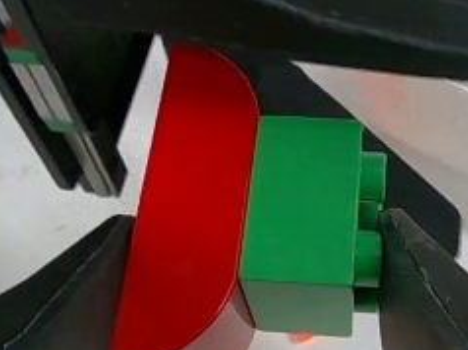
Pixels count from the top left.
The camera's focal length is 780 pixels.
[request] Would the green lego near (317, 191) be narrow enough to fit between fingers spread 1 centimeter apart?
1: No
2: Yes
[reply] 1: No
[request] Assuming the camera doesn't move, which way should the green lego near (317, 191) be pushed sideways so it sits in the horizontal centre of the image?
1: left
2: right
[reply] 1: left
